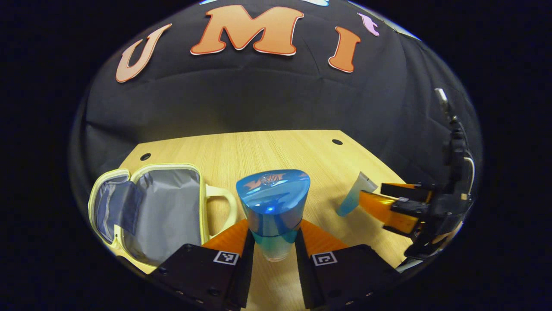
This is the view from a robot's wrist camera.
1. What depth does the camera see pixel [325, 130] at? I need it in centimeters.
I'd estimate 68.1 cm.
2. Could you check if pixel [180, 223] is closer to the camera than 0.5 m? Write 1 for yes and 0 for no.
1
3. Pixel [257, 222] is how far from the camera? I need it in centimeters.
I'd estimate 8.4 cm.
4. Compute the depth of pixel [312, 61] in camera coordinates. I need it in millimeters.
Around 402 mm.
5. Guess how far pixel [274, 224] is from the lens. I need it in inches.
It's 3.2 in away.
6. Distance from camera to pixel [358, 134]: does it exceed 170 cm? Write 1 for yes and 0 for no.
0
